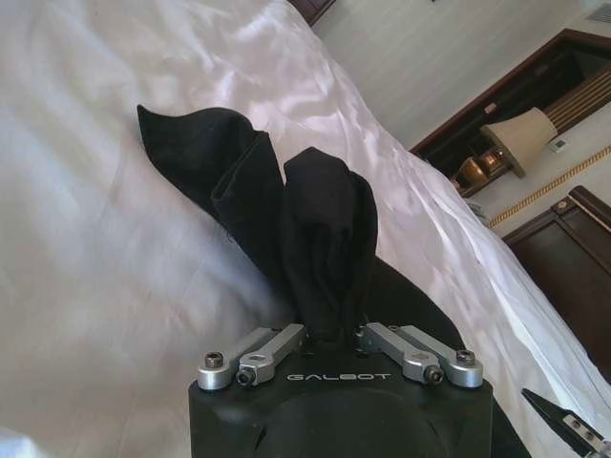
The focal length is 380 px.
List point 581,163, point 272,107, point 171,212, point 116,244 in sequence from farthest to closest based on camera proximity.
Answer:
point 581,163 > point 272,107 > point 171,212 > point 116,244

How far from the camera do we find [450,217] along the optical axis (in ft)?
3.663

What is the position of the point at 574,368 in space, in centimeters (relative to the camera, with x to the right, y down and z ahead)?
(57.2, 28.8, 79.5)

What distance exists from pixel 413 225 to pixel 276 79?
0.321 m

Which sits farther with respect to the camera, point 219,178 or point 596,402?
point 596,402

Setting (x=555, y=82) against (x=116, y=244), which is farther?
(x=555, y=82)

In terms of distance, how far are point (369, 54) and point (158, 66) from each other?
3433mm

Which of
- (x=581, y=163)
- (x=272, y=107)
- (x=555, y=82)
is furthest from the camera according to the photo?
(x=555, y=82)

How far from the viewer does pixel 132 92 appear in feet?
0.707

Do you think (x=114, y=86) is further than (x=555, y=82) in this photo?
No

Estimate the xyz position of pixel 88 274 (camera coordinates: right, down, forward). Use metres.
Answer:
(-0.079, 0.015, 0.136)

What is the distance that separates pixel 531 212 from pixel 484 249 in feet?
5.099

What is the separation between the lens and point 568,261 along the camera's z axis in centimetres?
193.2

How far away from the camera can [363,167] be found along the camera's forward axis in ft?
1.945

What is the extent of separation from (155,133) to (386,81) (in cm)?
358.2

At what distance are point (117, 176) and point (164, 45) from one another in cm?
17.1

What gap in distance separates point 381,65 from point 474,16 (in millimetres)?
840

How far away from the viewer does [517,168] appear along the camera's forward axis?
2445 millimetres

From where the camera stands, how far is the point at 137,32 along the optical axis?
26.4 cm

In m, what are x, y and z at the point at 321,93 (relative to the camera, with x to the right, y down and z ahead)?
(0.027, -0.248, 0.666)

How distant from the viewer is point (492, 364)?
0.526 meters

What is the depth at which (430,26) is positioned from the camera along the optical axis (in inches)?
124.77

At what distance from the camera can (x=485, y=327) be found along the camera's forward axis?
1.936ft
